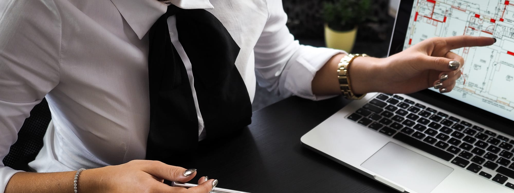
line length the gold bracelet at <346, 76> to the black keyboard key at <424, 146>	6.6 inches
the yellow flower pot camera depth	85.7 inches
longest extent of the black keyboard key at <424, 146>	3.4 inches
